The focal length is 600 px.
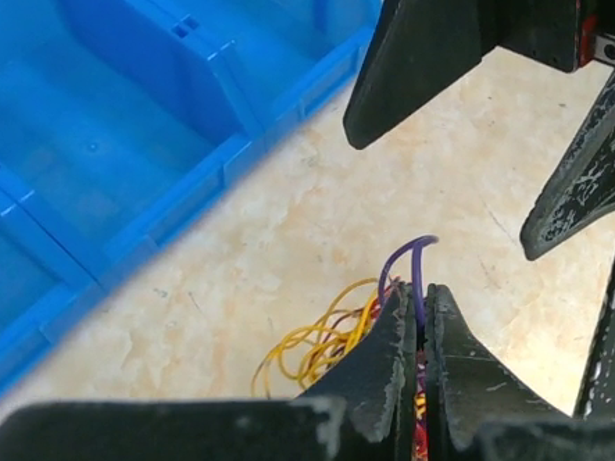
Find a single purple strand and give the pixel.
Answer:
(415,249)

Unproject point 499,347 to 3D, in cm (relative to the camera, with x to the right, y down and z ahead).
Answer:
(14.5, 8.9, 43.8)

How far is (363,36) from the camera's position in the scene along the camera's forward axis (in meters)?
0.498

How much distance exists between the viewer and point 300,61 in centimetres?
55.3

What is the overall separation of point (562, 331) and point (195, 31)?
34.7 centimetres

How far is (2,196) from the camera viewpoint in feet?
1.205

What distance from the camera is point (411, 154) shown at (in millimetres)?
511

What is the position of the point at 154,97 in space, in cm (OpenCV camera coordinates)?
(-12.3, -11.0, 52.7)

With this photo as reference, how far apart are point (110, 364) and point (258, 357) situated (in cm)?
9.8

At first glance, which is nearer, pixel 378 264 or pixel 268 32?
pixel 378 264

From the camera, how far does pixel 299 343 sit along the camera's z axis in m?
0.443

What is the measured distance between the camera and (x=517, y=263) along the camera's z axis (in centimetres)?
46.7

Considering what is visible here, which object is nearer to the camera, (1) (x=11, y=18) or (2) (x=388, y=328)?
(2) (x=388, y=328)

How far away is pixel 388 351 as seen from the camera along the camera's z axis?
9.7cm

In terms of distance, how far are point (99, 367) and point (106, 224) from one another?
106mm

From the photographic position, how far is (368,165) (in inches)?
19.93

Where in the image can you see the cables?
(313,339)

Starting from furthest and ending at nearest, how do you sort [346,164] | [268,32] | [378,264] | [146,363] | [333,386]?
[268,32] > [346,164] > [378,264] > [146,363] > [333,386]

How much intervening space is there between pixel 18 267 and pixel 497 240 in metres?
0.356

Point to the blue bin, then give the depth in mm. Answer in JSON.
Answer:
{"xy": [34, 96], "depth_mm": 531}
